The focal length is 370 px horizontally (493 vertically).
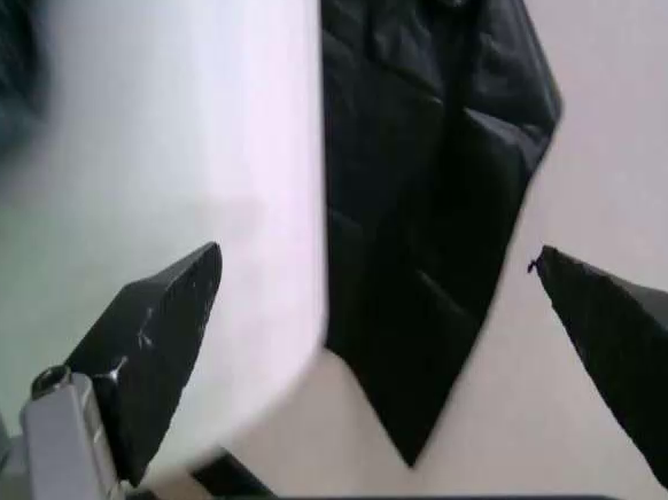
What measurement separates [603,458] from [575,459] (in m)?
0.02

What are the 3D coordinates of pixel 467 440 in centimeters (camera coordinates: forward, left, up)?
(38.2, -13.8, -14.8)

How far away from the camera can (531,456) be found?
36.0 centimetres

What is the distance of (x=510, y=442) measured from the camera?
0.37 m

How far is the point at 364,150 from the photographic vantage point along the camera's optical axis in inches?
15.38

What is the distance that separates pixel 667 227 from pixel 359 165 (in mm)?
278

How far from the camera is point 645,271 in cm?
32.3

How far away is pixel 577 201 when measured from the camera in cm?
33.9

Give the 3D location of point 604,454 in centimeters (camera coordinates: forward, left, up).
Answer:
(33.9, -25.0, -14.2)

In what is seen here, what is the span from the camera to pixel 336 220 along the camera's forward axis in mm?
408

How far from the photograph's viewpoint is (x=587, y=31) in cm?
33.1

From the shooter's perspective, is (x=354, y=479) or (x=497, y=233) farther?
(x=354, y=479)

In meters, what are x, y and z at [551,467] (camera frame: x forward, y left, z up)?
(0.354, -0.209, -0.157)

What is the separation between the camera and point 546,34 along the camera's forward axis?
0.34m

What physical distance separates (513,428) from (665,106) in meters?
0.25

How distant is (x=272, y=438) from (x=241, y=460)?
0.175 feet

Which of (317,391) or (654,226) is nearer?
(654,226)

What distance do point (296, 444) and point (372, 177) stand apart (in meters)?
0.26

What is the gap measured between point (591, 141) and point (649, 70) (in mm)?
61

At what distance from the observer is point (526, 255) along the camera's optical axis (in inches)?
14.03
